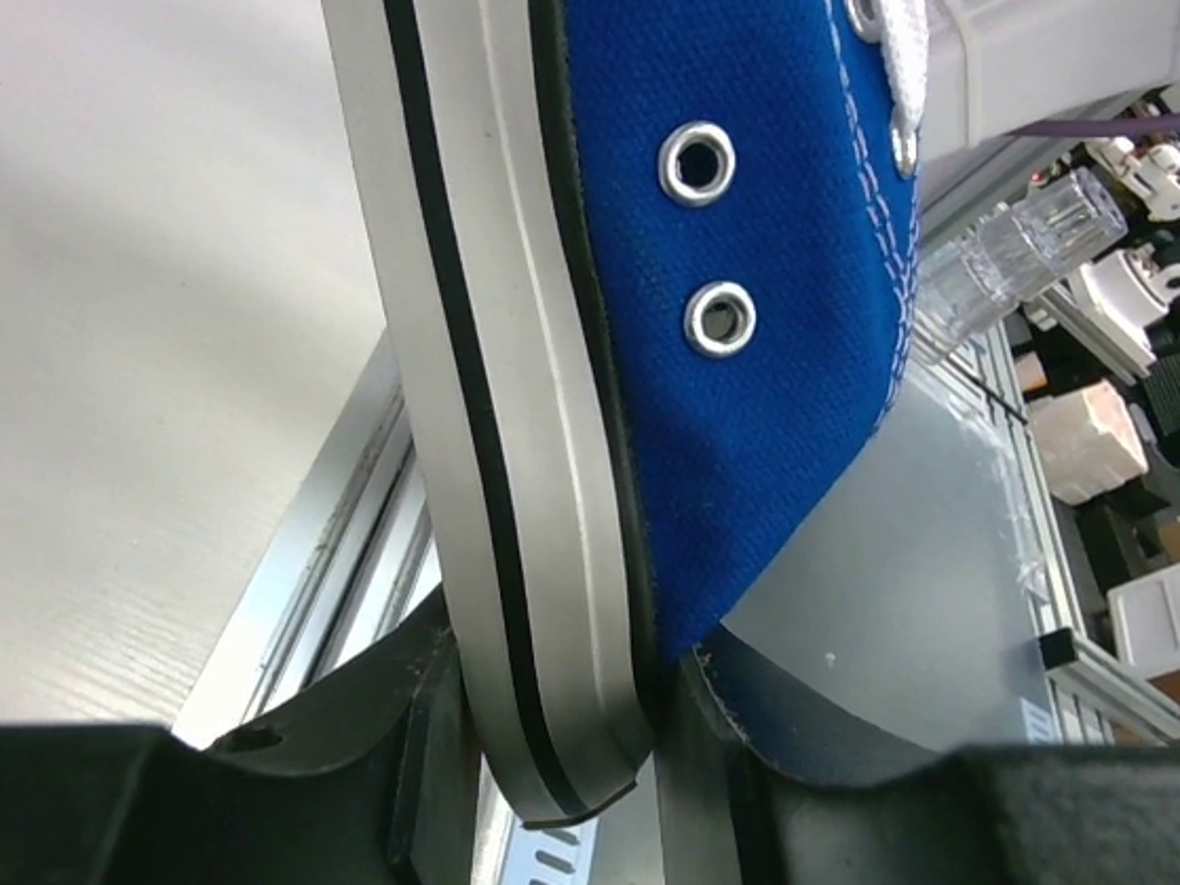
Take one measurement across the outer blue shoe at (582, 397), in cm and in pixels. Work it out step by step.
Physical span ~ 5.7 cm
Endpoints: (408, 397), (891, 397)
Span in pixels = 891 - 408 = 483 px
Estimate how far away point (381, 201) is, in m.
0.082
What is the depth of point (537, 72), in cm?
7.9
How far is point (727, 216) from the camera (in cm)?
8.8
